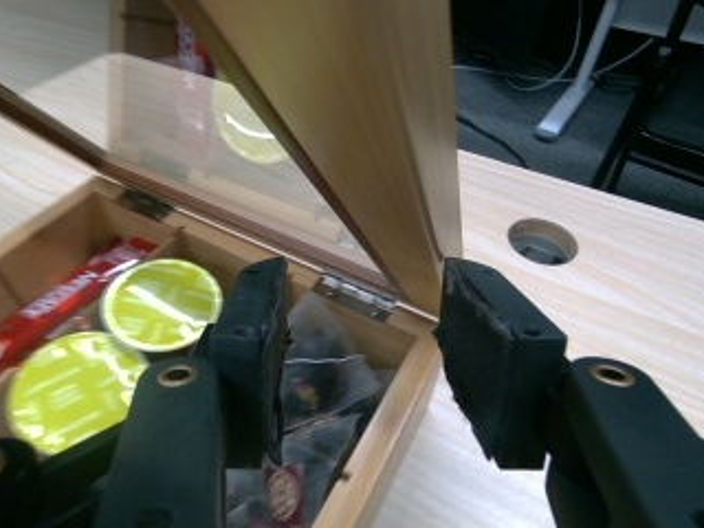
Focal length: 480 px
Guess how far the spot at pixel (x=537, y=185) is from the lens. Give it in mm. Leave out the unit.
Answer:
411
Which one is less deep in the scene, the spot at pixel (x=533, y=130) or the spot at pixel (x=320, y=331)?
Answer:
spot at pixel (x=320, y=331)
Compute the depth of the spot at pixel (x=559, y=295) in camera coordinates. Give it in mm. Leave out the unit.
Answer:
328
please estimate depth for the spot at pixel (x=199, y=190)
Give it in mm. Leave out the unit.
Answer:
260
Range to the spot at pixel (x=612, y=71) (mm)? Leave out the unit.
Answer:
1850
Give me the depth of the spot at pixel (x=500, y=227). Give it in mm. Leave out the unit.
Answer:
373
I want to know how far the spot at pixel (x=320, y=331) is from the spot at pixel (x=533, y=130). Give it in mm. Leave out the unit.
Answer:
1634
